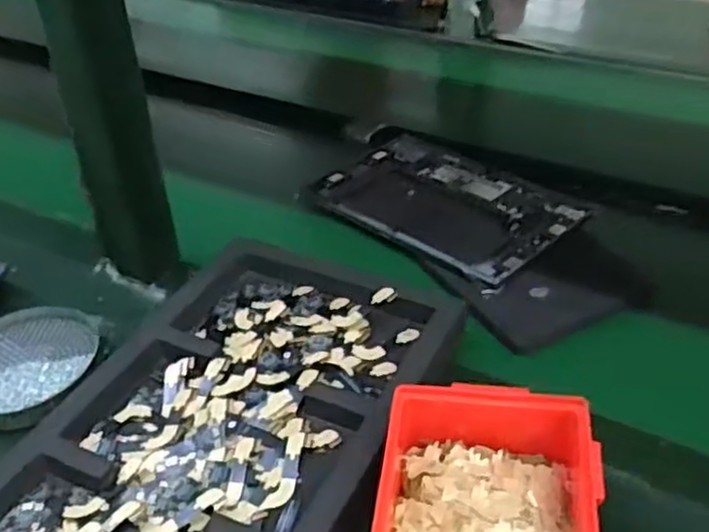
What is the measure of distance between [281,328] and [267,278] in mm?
75

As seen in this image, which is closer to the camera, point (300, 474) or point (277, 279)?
point (300, 474)

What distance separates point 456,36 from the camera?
3.623 ft

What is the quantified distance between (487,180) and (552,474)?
0.374 m

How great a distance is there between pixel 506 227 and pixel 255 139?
38.9 cm

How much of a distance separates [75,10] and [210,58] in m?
0.928

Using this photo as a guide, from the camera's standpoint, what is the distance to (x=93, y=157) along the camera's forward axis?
0.594 meters

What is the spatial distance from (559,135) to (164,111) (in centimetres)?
57.8

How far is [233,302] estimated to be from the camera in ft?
2.053

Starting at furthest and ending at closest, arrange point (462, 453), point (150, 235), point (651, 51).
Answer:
point (651, 51)
point (150, 235)
point (462, 453)

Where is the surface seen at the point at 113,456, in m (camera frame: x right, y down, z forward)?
(-0.161, 0.128, 0.510)

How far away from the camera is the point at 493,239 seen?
0.691 metres

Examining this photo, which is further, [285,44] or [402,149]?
[285,44]

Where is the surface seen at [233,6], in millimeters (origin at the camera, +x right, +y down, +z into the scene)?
(-217, -467, 1357)

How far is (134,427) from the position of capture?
0.531m

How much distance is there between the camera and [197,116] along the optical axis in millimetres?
944

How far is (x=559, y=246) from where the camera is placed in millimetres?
673

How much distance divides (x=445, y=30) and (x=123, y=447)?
818 mm

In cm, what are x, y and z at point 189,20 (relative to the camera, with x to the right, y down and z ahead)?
(-30.7, -45.7, 140.7)

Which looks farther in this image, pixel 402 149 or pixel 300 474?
pixel 402 149

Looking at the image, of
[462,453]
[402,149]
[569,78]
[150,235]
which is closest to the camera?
[462,453]

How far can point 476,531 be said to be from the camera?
17.19 inches

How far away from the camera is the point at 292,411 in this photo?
20.85 inches
